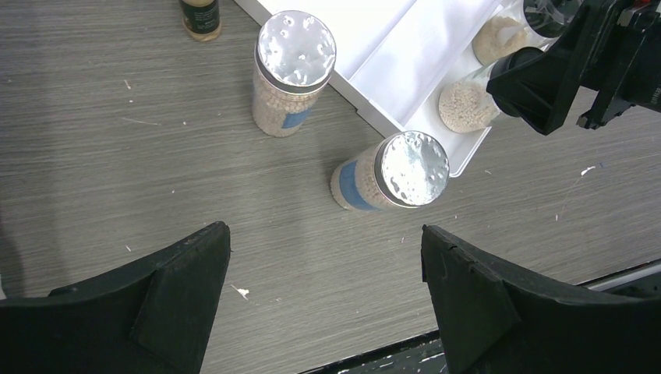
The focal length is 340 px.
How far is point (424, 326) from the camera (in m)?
0.401
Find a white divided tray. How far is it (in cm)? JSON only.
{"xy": [402, 38], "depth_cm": 41.9}
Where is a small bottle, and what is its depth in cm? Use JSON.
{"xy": [203, 25], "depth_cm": 33.3}
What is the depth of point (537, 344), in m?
0.066
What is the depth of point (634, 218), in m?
0.495
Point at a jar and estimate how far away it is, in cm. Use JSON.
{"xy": [393, 177], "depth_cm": 24.4}
